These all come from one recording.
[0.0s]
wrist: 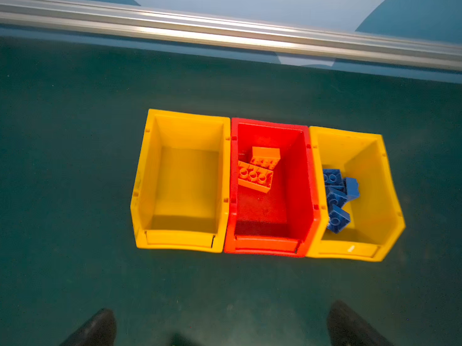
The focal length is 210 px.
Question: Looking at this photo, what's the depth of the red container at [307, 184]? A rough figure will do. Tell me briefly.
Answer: 30 cm or so.

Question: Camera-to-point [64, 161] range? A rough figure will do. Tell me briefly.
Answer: Estimated at 33 cm.

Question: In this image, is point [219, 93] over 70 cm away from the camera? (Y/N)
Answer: N

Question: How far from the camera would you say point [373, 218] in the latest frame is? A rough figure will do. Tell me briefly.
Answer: I'd say 33 cm.

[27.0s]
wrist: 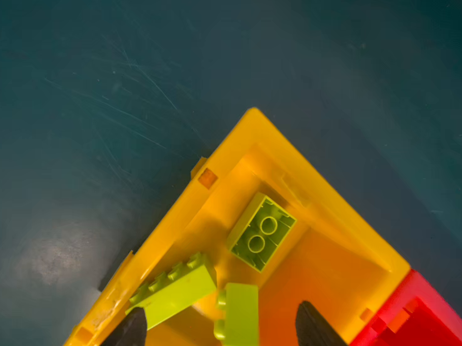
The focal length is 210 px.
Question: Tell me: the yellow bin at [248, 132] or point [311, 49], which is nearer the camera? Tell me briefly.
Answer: The yellow bin at [248, 132], I think.

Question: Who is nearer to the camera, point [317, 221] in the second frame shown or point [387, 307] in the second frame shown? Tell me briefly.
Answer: The nearer one is point [387, 307] in the second frame shown.

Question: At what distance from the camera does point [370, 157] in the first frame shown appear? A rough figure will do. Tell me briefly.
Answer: I'd say 35 cm.

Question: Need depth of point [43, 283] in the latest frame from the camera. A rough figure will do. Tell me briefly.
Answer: Close to 15 cm.

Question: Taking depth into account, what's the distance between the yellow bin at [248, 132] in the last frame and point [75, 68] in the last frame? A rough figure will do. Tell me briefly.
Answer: They're about 14 cm apart.

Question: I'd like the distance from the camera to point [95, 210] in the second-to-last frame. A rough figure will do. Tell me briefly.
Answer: Roughly 31 cm from the viewpoint.

